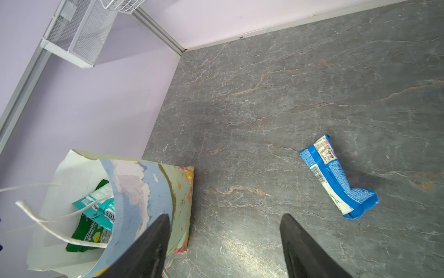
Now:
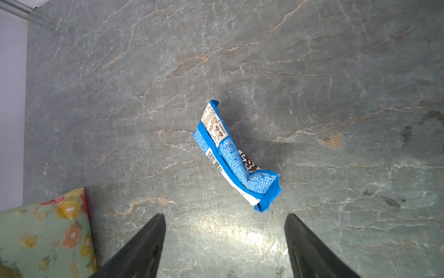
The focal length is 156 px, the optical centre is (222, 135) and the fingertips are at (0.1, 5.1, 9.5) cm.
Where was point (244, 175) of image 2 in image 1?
[348, 185]
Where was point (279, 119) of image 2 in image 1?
[376, 159]
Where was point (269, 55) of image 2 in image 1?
[374, 115]
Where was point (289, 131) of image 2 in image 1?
[384, 169]
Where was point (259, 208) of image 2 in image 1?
[351, 216]
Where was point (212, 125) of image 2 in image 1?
[325, 149]
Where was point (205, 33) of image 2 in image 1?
[321, 91]
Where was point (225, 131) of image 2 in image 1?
[335, 155]
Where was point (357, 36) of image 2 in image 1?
out of view
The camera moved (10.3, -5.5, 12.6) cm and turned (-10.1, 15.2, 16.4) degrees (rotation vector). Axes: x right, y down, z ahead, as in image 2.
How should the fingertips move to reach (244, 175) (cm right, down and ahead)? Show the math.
In image 1: (348, 185)
Lens distortion: small
With the camera's turn undone = (348, 185) rotated by (10.1, -15.2, -16.4) degrees = (293, 125)
Disparity in y = 125 - 175 = -50 px
Pixels from centre = 125 - 135 = -10 px
Depth = (focal length · move down - pixels from centre · move ahead) / disparity = (156 · (-5.5) - (-10) · 12.6) / (-50) = (-858 - (-126)) / (-50) = -732 / (-50) = 14.6 cm
Right of the camera ≈ 2.0 cm
Down from the camera ≈ 3.5 cm
From the fingertips = (right, down, depth) - fingertips = (2.0, 3.5, 14.6) - (0.1, 5.1, 9.5) = (1.9, -1.6, 5.1) cm
Between the fingers? no
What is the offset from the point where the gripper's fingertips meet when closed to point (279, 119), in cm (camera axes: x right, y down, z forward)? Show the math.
In image 1: (376, 159)
Lens distortion: small
With the camera's turn undone = (376, 159) rotated by (10.1, -15.2, -16.4) degrees = (308, 98)
Disparity in x = 308 - 279 = 29 px
Pixels from centre = 308 - 222 = 86 px
Depth = (focal length · move right - pixels from centre · move ahead) / disparity = (156 · 10.3 - 86 · 12.6) / 29 = (1606.8 - 1083.6) / 29 = 523.2 / 29 = 18.0 cm
Right of the camera ≈ 6.6 cm
Down from the camera ≈ -1.7 cm
From the fingertips = (right, down, depth) - fingertips = (6.6, -1.7, 18.0) - (0.1, 5.1, 9.5) = (6.5, -6.8, 8.5) cm
Between the fingers? no
